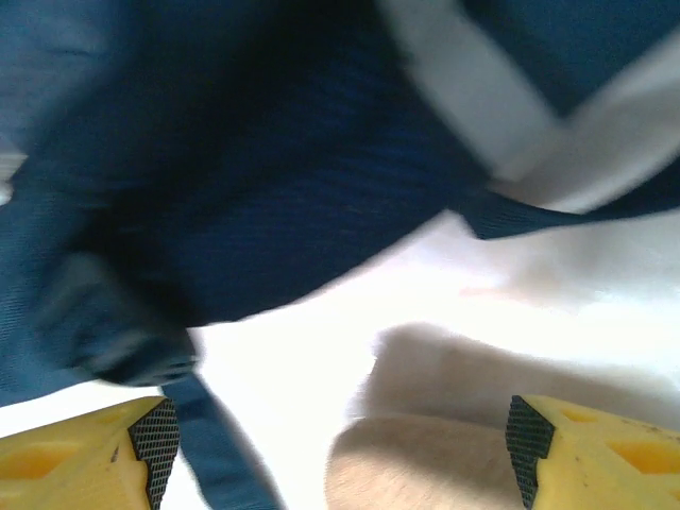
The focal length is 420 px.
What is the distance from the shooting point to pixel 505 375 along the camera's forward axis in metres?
0.13

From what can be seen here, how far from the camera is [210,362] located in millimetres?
174

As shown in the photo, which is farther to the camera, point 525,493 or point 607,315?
point 607,315

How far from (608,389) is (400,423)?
0.211ft

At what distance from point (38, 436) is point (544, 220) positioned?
11.7 centimetres

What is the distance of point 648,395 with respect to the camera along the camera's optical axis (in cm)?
12.1

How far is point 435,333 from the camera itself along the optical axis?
0.14 metres

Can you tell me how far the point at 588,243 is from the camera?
114mm

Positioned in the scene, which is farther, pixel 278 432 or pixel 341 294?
pixel 278 432

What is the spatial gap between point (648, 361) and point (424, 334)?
0.06 m

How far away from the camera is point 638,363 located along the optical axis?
0.391 ft

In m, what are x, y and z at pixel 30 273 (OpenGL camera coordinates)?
(-0.063, -0.003, -0.084)

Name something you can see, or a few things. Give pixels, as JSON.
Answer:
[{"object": "tan case", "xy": [425, 472]}, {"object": "bag", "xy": [245, 181]}]

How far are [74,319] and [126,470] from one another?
33mm

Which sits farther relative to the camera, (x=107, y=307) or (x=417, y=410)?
(x=417, y=410)

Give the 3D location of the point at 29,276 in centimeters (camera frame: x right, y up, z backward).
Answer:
(-6.4, -0.4, -8.5)

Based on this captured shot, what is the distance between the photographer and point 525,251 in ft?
0.40

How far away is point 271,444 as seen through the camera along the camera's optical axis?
0.579 ft
